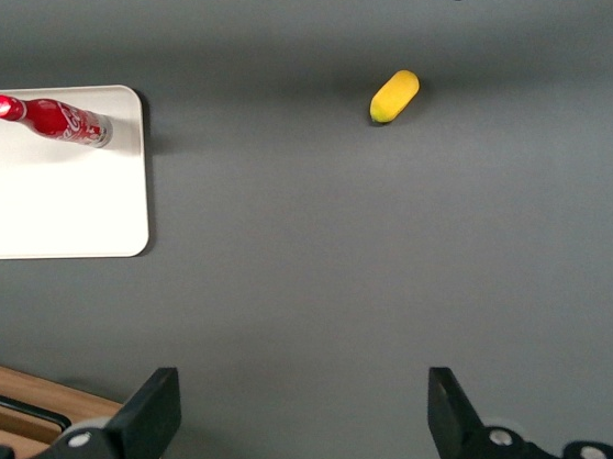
Find the distance between pixel <366, 159> and the camera.
=> approx. 648 millimetres
how far away is the tray from the camera in this shot
=> approx. 696 millimetres
Camera-to-pixel <152, 22> range?
=> approx. 661 millimetres
